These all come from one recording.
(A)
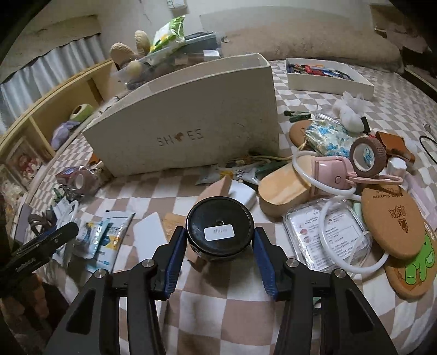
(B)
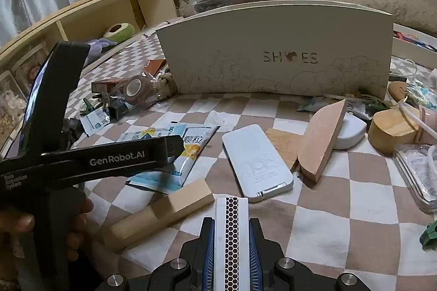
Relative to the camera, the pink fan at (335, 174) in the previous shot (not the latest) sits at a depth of 13.5 cm.
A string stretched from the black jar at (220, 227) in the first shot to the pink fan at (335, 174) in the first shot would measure 12.1 cm.
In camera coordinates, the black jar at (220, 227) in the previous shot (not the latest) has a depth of 11.3 cm.
